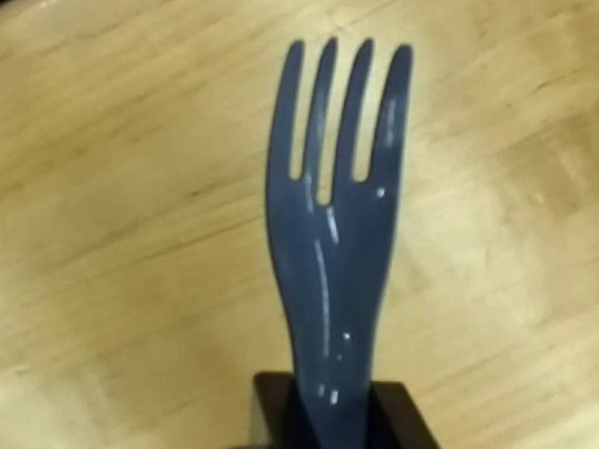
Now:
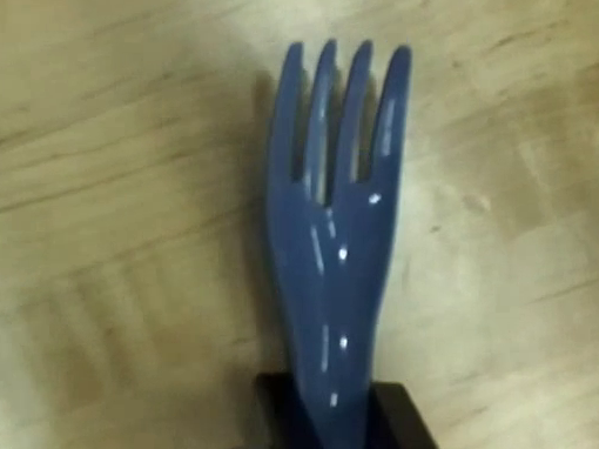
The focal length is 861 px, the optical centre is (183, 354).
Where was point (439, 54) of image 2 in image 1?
[497, 100]
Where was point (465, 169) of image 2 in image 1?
[523, 177]
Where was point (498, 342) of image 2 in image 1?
[560, 296]
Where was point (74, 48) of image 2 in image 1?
[245, 124]
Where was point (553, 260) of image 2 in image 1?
[594, 234]
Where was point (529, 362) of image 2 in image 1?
[584, 309]
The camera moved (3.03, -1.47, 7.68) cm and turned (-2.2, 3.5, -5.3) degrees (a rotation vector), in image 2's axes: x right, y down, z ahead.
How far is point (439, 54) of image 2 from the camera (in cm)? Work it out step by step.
In image 1: (497, 100)
Lens distortion: small
With the camera's turn undone = (497, 100) rotated by (2.2, -3.5, 5.3) degrees = (465, 97)
Shift in y = 97 - 54 = 43 px
Pixels from centre = 97 - 354 = -257 px
Depth = (focal length * move down - pixels from centre * move ahead) / shift = (861 * (-1.47) - (-257) * 7.68) / 43 = (-1265.67 - (-1973.76)) / 43 = 708.09 / 43 = 16.5 cm
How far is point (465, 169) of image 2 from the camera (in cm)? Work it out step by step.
In image 1: (523, 177)
Lens distortion: small
With the camera's turn undone = (523, 177) rotated by (2.2, -3.5, 5.3) degrees = (482, 176)
Shift in x = 482 - 465 = 17 px
Pixels from centre = 482 - 183 = 299 px
Depth = (focal length * move right - pixels from centre * move ahead) / shift = (861 * 3.03 - 299 * 7.68) / 17 = (2608.83 - 2296.32) / 17 = 312.51 / 17 = 18.4 cm
